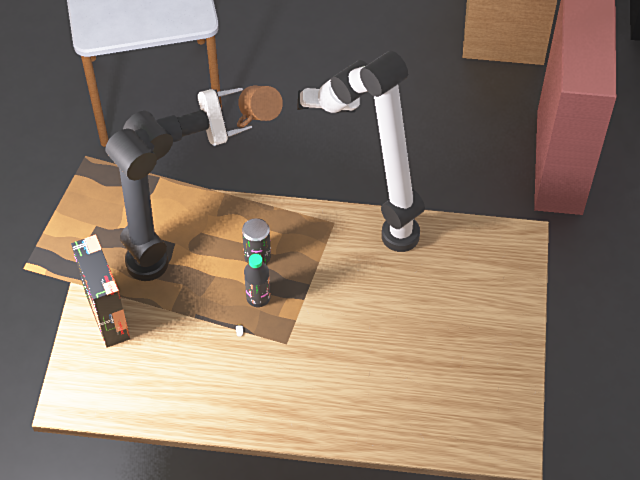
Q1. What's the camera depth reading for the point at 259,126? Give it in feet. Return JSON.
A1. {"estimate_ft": 14.1}

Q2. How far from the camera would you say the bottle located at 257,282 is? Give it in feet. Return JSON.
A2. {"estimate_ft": 10.0}

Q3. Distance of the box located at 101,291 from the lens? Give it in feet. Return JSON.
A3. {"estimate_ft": 9.5}

